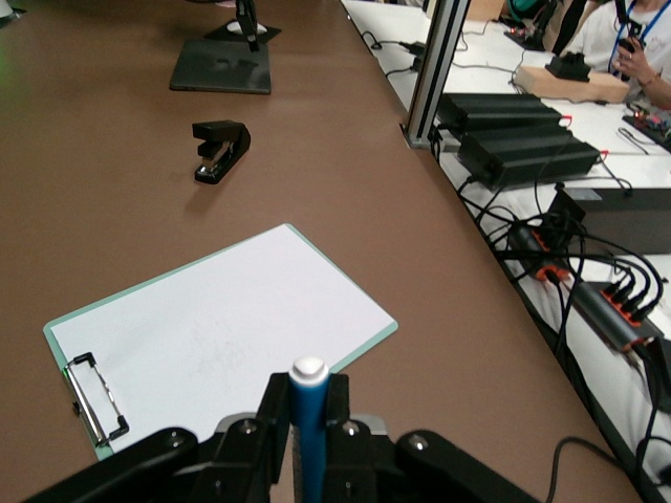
The clipboard seen at (x=220, y=334) — depth in inches? -> 17.0
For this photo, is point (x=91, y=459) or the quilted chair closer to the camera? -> not visible
Locate a marker and estimate the distance from the camera (inches). -> (x=308, y=420), 5.8 inches
